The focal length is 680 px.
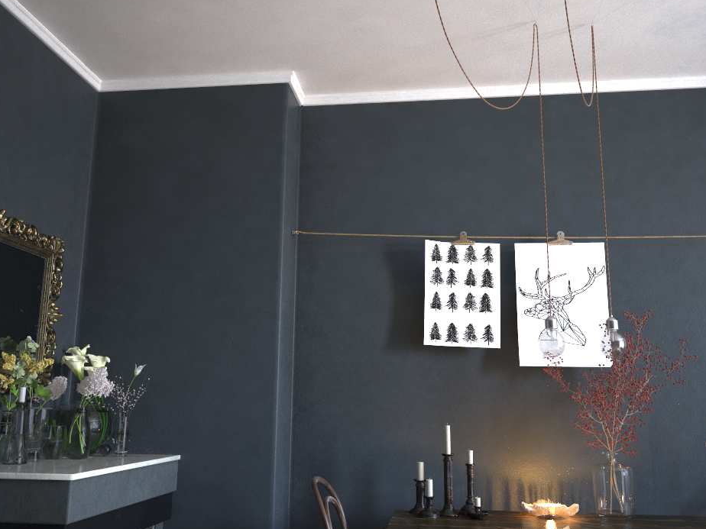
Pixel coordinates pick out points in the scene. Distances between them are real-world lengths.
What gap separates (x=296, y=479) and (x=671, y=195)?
250 cm

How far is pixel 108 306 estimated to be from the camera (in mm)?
3585

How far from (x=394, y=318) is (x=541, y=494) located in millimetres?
1158

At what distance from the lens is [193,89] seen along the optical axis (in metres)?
3.78

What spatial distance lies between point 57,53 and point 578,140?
277 centimetres

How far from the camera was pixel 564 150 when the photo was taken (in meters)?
3.73

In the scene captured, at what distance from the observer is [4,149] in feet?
9.94

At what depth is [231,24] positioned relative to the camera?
3.25 metres

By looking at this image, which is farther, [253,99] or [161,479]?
[253,99]

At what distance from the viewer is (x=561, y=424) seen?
11.3ft

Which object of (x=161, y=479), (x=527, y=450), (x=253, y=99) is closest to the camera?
(x=161, y=479)

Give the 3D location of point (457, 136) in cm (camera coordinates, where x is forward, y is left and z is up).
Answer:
(383, -59, 73)

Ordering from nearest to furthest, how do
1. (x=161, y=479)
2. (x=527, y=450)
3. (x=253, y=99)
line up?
(x=161, y=479), (x=527, y=450), (x=253, y=99)

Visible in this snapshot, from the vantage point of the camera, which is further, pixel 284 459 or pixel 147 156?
pixel 147 156

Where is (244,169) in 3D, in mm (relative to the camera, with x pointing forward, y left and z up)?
(3640, 583, 507)

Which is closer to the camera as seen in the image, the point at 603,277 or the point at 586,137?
the point at 603,277

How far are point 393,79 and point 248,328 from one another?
1.58 meters

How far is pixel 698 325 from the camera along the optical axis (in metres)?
3.45

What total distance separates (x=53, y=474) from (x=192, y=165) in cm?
182

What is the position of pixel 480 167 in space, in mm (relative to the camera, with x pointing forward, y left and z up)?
(3778, -715, 542)

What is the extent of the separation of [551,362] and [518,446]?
1.53 ft

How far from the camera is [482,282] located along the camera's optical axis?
3.55 metres

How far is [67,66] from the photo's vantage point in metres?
3.55
